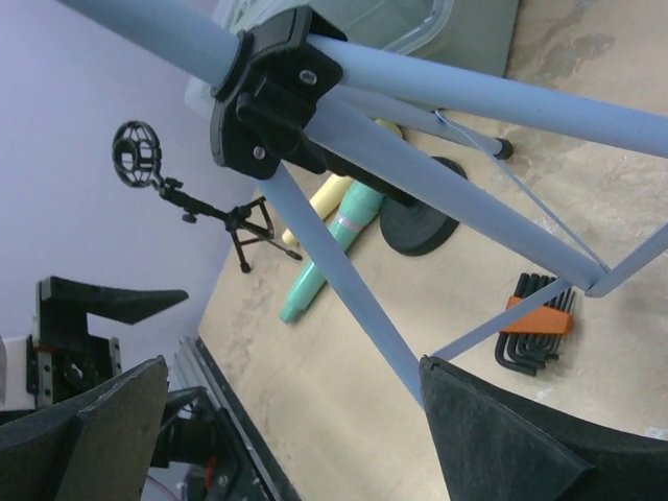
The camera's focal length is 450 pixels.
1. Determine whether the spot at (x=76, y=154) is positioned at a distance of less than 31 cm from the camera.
No
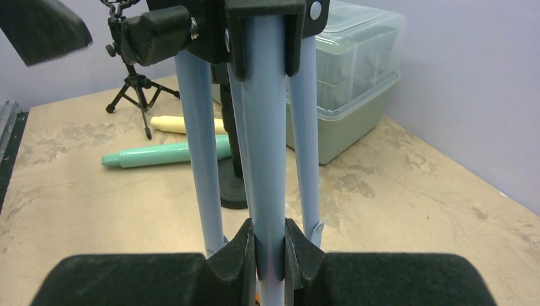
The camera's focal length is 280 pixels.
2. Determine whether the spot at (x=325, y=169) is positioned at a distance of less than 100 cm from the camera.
Yes
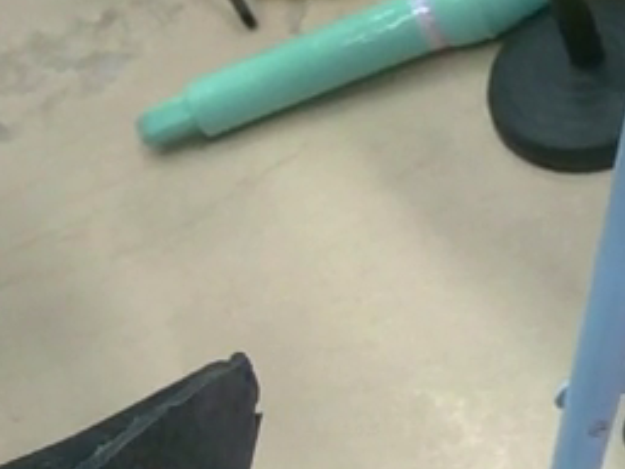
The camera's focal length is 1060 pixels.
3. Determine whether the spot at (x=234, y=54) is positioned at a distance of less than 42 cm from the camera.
No
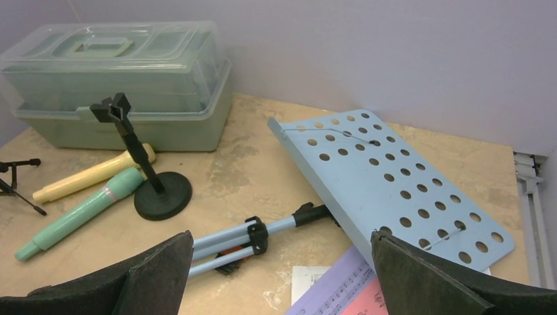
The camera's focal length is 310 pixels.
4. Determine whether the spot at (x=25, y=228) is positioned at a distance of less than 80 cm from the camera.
Yes
